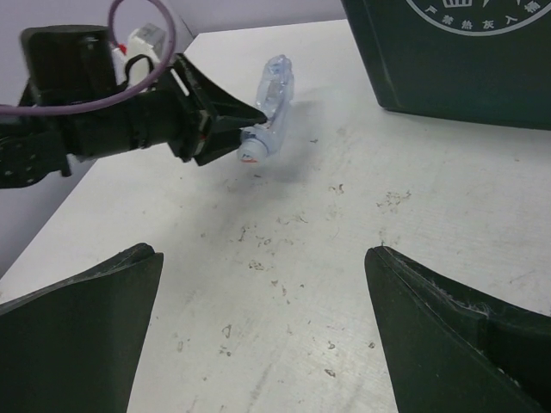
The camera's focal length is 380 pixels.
tool tip to the bottle at column 263, row 137 along axis = 25.9 cm
